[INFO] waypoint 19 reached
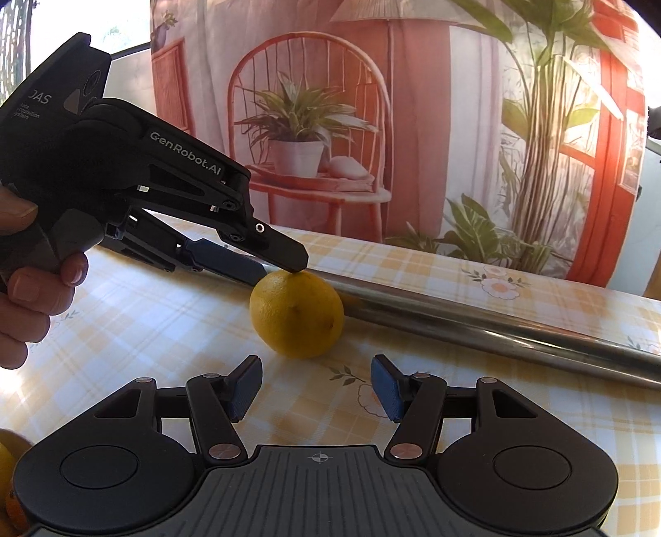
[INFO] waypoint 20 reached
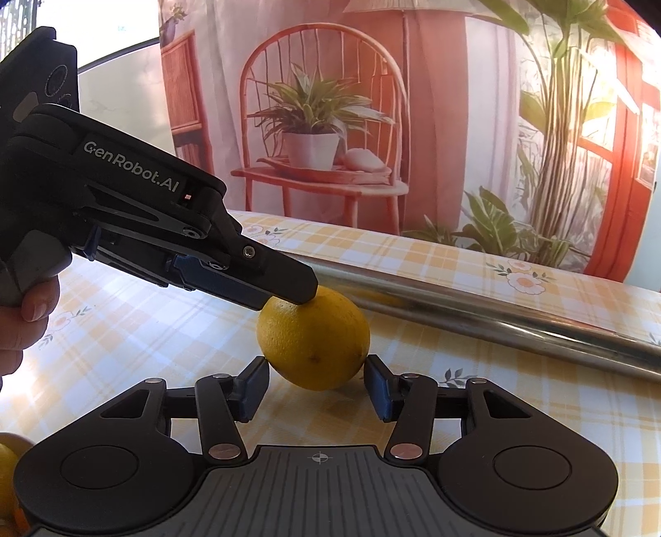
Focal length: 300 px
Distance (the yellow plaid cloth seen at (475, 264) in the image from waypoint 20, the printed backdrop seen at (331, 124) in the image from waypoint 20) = 456 mm.
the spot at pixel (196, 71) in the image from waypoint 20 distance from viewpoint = 635 mm.
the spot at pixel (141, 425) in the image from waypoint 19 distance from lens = 60 mm.
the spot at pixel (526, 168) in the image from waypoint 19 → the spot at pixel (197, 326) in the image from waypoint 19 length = 550 mm.
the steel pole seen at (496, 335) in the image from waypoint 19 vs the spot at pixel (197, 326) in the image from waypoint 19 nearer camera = The steel pole seen at (496, 335) in the image from waypoint 19.
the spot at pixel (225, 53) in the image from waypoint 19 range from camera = 559 mm.
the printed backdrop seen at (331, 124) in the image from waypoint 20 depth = 573 mm.
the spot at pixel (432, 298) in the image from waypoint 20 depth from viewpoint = 188 mm.
